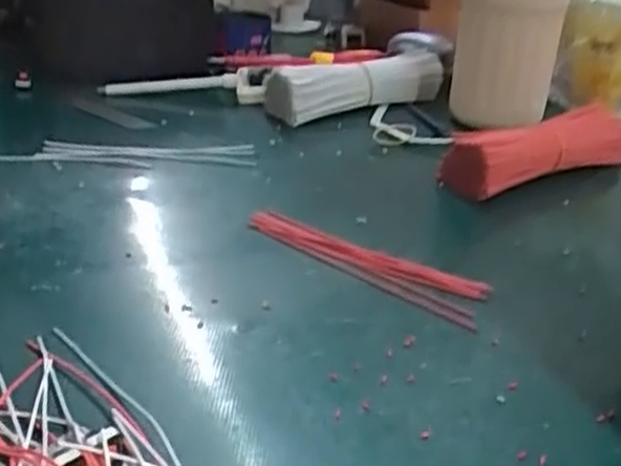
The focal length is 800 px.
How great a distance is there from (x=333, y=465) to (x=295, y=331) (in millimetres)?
80

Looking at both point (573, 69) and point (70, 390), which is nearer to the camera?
point (70, 390)

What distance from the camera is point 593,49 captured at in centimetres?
50.6

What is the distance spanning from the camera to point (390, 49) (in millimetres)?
571

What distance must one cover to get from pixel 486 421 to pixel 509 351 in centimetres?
5.0

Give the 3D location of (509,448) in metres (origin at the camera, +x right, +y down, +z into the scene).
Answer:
(0.071, 0.077, 0.287)

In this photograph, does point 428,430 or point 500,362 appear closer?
point 428,430

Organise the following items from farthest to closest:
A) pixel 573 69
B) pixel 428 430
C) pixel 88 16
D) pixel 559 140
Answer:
1. pixel 88 16
2. pixel 573 69
3. pixel 559 140
4. pixel 428 430

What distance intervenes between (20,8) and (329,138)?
20.52 inches

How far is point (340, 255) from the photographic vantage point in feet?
1.394

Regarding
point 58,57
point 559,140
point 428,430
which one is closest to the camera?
point 428,430

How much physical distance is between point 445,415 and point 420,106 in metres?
0.306

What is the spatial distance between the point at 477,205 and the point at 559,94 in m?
0.117

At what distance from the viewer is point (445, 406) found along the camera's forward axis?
0.308m

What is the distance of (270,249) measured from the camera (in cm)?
44.0

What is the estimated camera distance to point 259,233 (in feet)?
1.491

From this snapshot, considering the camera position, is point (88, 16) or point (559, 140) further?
point (88, 16)

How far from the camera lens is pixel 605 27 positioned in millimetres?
495

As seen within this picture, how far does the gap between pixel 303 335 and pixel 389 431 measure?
7.0 cm

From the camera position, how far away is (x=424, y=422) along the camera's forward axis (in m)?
0.301

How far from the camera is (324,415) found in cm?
30.7

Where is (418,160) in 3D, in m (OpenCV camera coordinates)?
(0.072, -0.049, 0.533)

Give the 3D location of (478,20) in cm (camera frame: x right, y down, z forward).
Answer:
(9.3, -11.7, 44.2)
